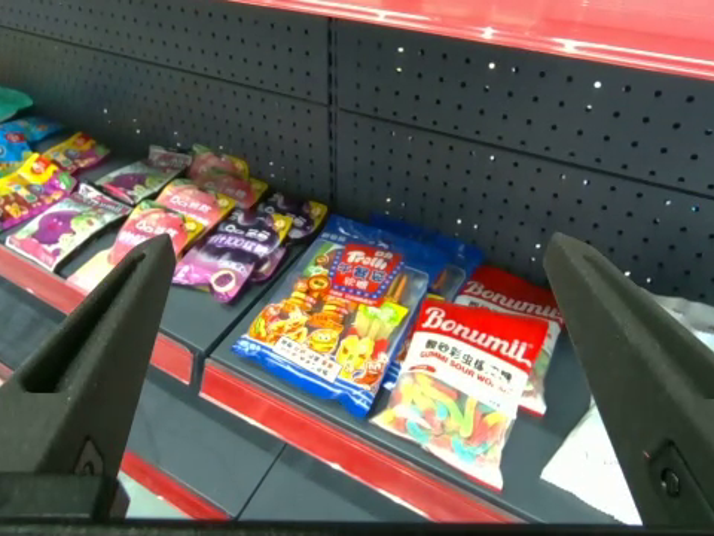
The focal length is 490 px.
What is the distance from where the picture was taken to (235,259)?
0.623m

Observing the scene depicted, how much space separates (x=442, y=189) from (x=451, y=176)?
0.078 feet

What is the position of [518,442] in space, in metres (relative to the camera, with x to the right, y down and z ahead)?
(0.152, 0.165, 0.473)

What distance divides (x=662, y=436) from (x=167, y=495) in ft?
3.104

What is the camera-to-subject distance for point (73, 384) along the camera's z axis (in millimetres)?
75

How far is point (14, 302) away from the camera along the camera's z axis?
3.554 ft

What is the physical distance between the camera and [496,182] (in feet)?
1.936

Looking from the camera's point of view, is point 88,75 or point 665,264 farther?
point 88,75

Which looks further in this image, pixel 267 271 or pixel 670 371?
pixel 267 271

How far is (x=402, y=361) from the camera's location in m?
0.513

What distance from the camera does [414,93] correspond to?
567mm

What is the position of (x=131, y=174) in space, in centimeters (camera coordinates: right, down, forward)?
(-37.3, -15.5, 78.6)

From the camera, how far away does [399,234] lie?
69.0 centimetres

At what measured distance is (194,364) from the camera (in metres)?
0.543

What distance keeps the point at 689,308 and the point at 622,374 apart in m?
0.588

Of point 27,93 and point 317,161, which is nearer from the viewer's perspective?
point 317,161

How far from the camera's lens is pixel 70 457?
0.231 ft

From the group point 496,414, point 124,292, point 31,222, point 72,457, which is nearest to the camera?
point 72,457

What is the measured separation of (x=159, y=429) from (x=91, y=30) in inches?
27.13

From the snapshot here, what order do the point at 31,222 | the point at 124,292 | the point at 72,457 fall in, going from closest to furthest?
the point at 72,457 → the point at 124,292 → the point at 31,222

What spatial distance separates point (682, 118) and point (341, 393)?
40.5 centimetres

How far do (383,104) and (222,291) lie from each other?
299mm

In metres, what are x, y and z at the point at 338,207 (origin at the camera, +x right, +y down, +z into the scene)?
(-0.028, -0.090, 0.735)
